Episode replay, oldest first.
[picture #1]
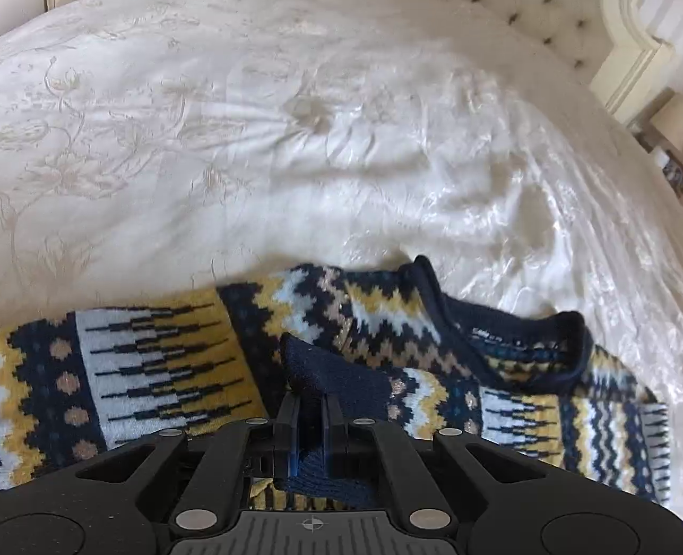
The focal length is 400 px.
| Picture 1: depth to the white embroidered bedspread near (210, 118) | 32.2 cm. |
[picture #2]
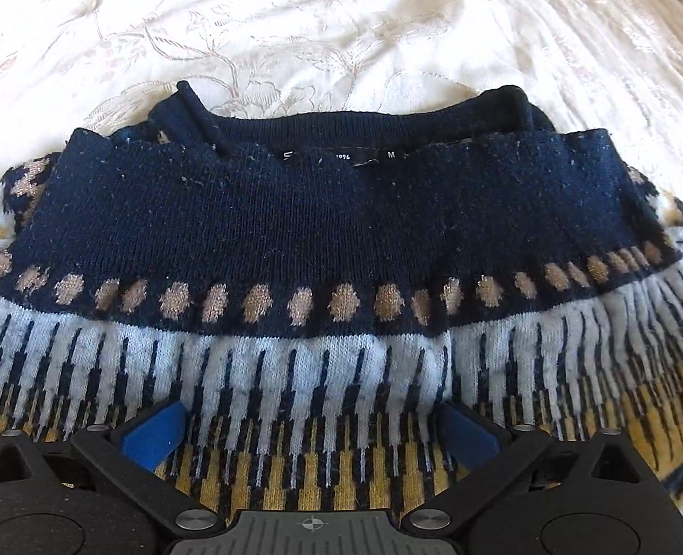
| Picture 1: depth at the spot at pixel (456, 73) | 68.0 cm. |
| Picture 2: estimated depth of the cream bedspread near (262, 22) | 21.4 cm. |
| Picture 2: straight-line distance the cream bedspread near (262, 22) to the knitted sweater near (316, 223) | 17.1 cm. |
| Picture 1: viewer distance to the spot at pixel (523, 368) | 28.4 cm. |
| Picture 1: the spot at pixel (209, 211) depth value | 25.5 cm. |
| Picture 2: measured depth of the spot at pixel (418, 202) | 15.0 cm. |
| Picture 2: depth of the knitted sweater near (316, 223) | 13.9 cm. |
